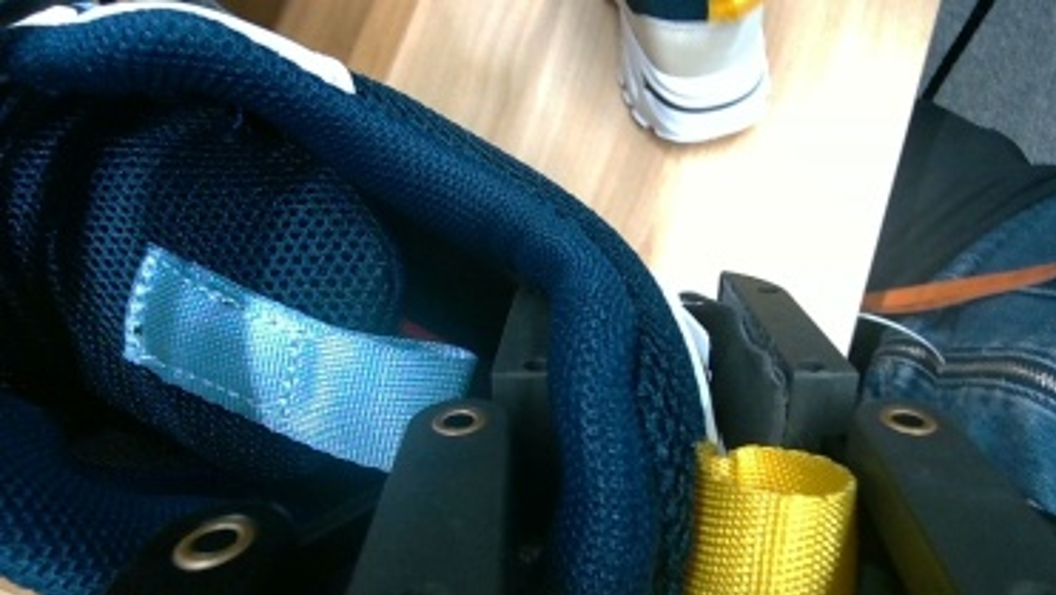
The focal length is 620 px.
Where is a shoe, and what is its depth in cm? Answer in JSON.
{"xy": [693, 46], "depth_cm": 30.0}
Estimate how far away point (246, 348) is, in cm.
9.4
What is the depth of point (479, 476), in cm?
6.7
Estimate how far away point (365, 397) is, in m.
0.097
